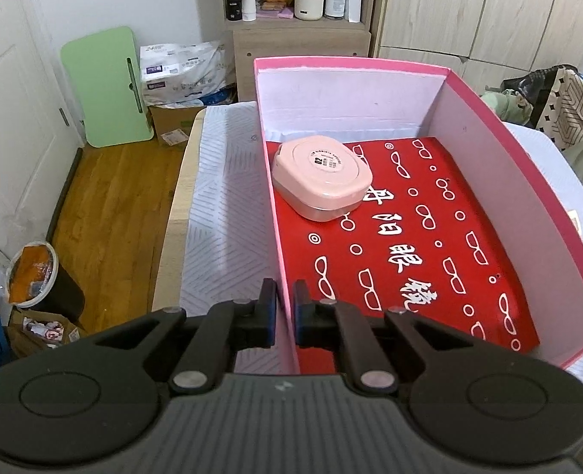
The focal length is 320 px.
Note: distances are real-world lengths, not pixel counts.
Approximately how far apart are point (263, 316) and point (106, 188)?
138.0 cm

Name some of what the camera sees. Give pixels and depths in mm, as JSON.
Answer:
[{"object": "rounded pink case", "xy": [322, 177], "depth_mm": 243}, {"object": "pink box", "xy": [489, 119], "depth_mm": 239}]

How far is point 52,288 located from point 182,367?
0.957 m

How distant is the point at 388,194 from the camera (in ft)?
0.902

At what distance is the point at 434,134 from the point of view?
1.084 ft

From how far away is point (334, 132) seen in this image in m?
0.328

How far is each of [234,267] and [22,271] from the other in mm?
831

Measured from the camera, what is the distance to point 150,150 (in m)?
1.346

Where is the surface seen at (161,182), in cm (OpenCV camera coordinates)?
(-53.8, -22.3, 123.6)

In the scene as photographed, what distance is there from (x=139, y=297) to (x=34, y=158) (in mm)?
719

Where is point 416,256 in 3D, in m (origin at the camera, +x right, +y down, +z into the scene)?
(0.097, 0.016, 0.235)

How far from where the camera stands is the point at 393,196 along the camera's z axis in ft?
0.900

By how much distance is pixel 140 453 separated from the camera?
1.55 inches

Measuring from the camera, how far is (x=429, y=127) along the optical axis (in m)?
0.337

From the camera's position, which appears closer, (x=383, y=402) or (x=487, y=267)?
(x=383, y=402)

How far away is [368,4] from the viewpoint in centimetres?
81.8

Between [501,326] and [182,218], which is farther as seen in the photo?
[182,218]
